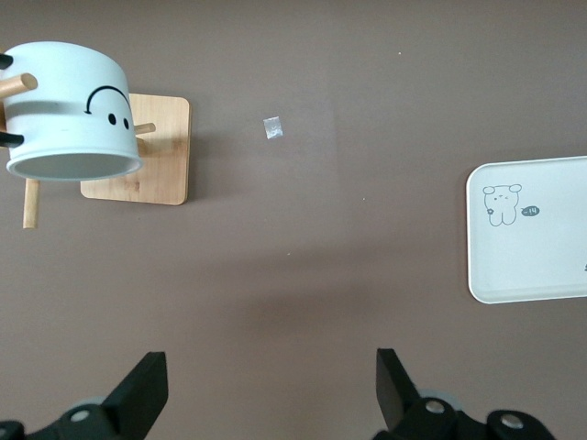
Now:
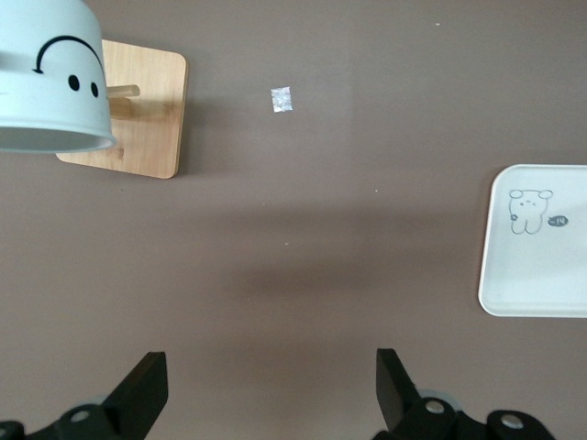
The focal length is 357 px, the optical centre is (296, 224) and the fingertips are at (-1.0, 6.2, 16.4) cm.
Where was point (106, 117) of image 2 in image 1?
[135, 144]
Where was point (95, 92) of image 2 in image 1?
[126, 126]
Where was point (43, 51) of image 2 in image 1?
[90, 98]
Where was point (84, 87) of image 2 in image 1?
[119, 122]
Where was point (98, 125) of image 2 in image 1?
[130, 149]
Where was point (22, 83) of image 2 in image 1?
[77, 122]
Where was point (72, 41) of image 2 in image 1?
[110, 89]
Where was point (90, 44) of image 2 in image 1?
[121, 91]
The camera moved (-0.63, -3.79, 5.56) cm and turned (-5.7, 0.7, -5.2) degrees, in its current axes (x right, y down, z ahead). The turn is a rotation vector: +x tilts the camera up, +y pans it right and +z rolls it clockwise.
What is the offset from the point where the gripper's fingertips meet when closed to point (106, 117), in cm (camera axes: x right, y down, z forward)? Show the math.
In image 1: (135, 144)
Lens distortion: small
With the camera's turn undone = (135, 144) rotated by (5.7, -0.7, 5.2) degrees = (135, 90)
Parallax in x = 135 - 106 = 29 px
Pixels from centre = 135 - 296 = -161 px
Depth = (focal length * move right - pixels from centre * move ahead) / parallax = (357 * (-0.63) - (-161) * 5.56) / 29 = (-224.91 - (-895.16)) / 29 = 670.25 / 29 = 23.1 cm
Right of the camera = (x - centre x) * depth / focal length = (106 - 296) * 23.1 / 357 = -12.3 cm
Down from the camera = (y - centre y) * depth / focal length = (117 - 224) * 23.1 / 357 = -6.9 cm
Offset = (right, down, depth) - fingertips = (-12.3, -6.9, 23.1) - (-1.0, 6.2, 16.4) = (-11.3, -13.1, 6.7) cm
Between the fingers? no
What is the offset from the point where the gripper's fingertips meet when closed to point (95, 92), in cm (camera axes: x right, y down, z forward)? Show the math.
In image 1: (126, 126)
Lens distortion: small
With the camera's turn undone = (126, 126) rotated by (5.7, -0.7, 5.2) degrees = (126, 70)
Parallax in x = 126 - 95 = 31 px
Pixels from centre = 126 - 296 = -170 px
Depth = (focal length * move right - pixels from centre * move ahead) / parallax = (357 * (-0.63) - (-170) * 5.56) / 31 = (-224.91 - (-945.2)) / 31 = 720.29 / 31 = 23.2 cm
Right of the camera: about -13.3 cm
Down from the camera: about -8.7 cm
Offset = (right, down, depth) - fingertips = (-13.3, -8.7, 23.2) - (-1.0, 6.2, 16.4) = (-12.3, -14.9, 6.8) cm
Between the fingers? no
